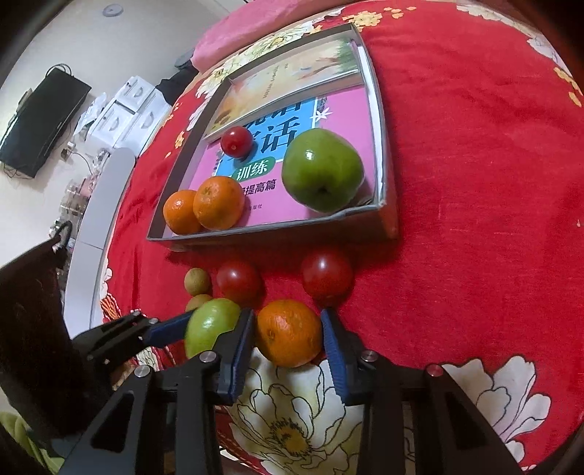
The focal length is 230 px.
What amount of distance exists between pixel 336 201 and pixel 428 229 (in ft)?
0.158

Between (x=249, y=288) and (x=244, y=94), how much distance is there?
26.2 centimetres

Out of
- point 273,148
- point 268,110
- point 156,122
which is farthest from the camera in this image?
point 156,122

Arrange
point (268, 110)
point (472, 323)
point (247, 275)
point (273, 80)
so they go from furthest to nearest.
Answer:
point (273, 80), point (268, 110), point (247, 275), point (472, 323)

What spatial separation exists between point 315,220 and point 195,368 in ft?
0.257

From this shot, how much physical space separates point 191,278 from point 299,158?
12.9cm

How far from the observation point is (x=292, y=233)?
0.373 feet

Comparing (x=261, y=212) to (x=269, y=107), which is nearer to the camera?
(x=261, y=212)

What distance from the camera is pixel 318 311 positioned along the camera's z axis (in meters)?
0.123

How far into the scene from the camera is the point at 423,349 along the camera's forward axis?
81 mm

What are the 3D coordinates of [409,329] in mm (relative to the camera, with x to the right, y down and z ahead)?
(55, 33, 88)

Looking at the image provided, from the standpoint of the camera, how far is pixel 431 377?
60 mm

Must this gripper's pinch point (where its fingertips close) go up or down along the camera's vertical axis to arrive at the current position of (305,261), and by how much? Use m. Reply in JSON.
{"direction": "up", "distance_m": 0.033}

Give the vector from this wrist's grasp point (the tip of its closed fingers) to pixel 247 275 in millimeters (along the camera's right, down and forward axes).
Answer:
(-28, -24, 12)

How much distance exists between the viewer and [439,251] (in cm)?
8.9

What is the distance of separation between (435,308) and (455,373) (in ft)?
0.106

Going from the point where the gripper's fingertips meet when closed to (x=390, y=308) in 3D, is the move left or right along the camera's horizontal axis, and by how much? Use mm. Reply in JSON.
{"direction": "right", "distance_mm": 47}

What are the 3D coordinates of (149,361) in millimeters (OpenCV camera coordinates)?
(-176, 133, 219)

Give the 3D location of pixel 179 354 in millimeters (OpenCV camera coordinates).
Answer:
(-105, 94, 179)

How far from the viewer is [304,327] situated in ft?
0.348

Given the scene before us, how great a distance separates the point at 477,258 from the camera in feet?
0.249

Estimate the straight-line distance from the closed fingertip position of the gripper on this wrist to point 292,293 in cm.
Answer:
1.5

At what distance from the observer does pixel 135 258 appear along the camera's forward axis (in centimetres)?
28.3

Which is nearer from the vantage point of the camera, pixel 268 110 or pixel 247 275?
pixel 247 275

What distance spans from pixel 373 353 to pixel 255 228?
82 mm

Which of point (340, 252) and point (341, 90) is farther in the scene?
point (341, 90)

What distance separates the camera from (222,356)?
0.081 meters
